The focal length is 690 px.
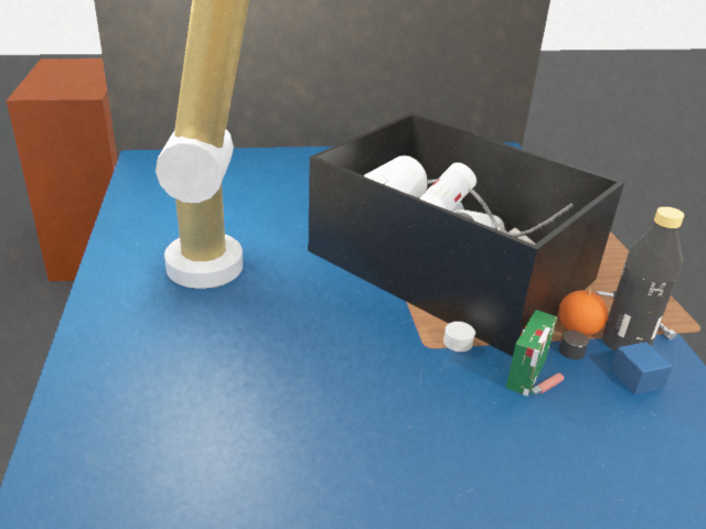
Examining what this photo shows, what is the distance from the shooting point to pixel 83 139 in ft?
7.528

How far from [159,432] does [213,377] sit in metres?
0.108

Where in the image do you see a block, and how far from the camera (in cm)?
(641, 368), 87.2 cm

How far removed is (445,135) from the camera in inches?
46.35

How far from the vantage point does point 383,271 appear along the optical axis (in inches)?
40.86

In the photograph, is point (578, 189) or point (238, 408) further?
point (578, 189)

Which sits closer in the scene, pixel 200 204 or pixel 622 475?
pixel 622 475

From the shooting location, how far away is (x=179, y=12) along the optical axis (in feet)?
4.293

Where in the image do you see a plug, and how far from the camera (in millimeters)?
(547,385), 881 millimeters

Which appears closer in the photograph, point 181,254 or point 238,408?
point 238,408

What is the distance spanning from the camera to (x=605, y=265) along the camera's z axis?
114.6cm

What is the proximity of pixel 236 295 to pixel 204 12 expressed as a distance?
1.324 ft

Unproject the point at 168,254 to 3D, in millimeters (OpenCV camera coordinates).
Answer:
(-286, -16, 1045)

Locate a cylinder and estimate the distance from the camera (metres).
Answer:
(459, 336), 0.932 metres

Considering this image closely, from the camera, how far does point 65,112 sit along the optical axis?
223.7 centimetres

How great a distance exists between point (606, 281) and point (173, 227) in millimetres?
719

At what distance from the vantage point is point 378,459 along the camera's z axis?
2.546 ft

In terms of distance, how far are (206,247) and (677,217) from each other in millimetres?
634

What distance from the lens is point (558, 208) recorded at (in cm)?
109.4

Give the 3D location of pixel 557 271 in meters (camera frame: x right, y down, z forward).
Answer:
(0.274, 0.010, 0.941)
